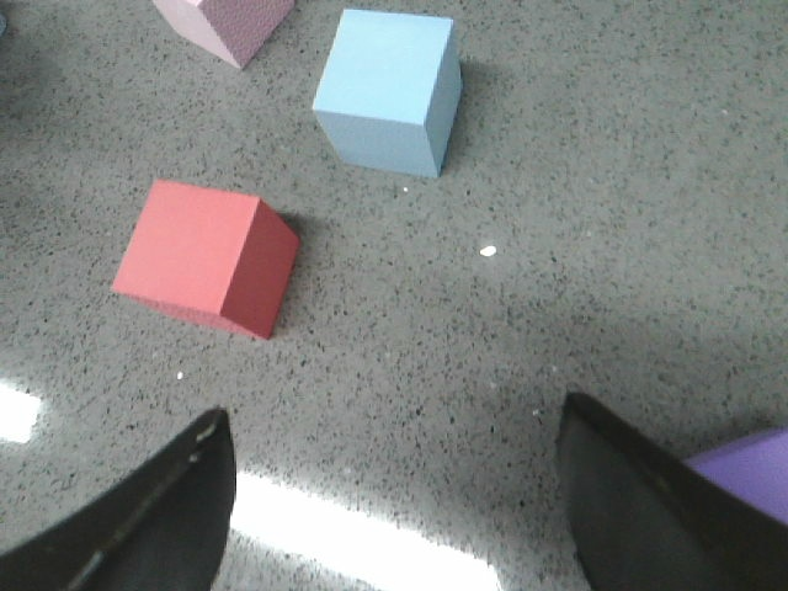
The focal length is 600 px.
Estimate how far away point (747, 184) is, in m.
0.313
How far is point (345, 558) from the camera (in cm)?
29.7
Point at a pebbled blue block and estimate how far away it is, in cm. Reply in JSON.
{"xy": [390, 90], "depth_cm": 29.7}
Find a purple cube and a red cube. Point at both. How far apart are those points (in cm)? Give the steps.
Purple cube: pixel (745, 473), depth ≈ 22.2 cm
Red cube: pixel (207, 257), depth ≈ 29.2 cm
Difference across the image ≈ 23.1 cm
Depth difference = 29.2 − 22.2 = 7.0 cm
Distance = √(difference across the image² + depth difference²) = √(23.1² + 7.0²) = 24.1 cm
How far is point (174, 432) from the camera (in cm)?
33.3
